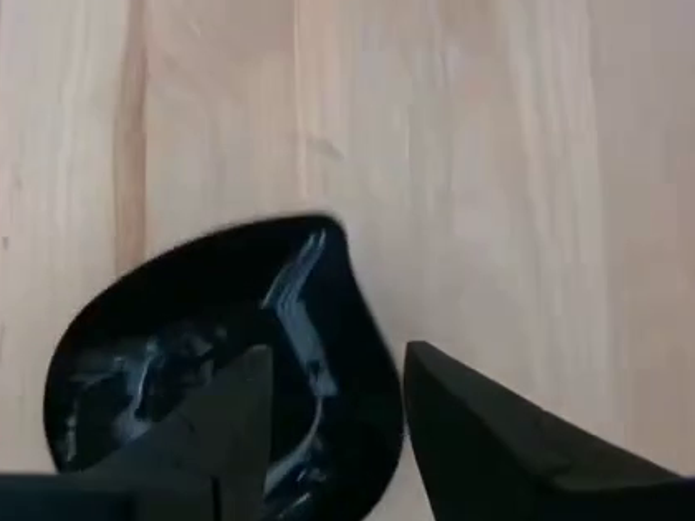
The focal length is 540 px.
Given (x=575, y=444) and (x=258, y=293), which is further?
(x=258, y=293)

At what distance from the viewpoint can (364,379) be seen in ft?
0.462

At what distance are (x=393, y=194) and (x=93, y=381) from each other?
0.098 meters

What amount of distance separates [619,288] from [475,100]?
6.8 centimetres

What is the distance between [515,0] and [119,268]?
0.143 metres

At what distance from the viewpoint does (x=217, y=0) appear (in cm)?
16.1

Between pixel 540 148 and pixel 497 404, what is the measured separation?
0.106 meters

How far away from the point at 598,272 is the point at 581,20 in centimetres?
7.5

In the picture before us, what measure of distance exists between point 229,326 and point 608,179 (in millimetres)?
116

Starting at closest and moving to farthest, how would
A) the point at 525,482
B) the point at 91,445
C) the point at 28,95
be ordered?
the point at 525,482, the point at 91,445, the point at 28,95

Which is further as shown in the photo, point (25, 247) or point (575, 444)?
point (25, 247)

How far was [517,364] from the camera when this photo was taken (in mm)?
155

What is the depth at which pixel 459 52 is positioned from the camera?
165 mm

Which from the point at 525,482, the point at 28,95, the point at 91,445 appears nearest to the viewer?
the point at 525,482

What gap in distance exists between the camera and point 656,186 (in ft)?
0.541

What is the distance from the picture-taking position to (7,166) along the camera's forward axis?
149mm

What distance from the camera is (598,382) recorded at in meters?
0.157

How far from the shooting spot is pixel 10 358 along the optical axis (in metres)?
0.142

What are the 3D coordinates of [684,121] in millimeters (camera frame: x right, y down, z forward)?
(97, -40, 168)

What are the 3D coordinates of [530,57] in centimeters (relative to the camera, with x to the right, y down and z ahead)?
(5.3, -6.0, 16.6)

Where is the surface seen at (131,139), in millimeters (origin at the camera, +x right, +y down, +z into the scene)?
(-65, -36, 153)

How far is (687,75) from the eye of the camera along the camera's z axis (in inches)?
6.69

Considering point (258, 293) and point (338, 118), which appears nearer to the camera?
point (258, 293)
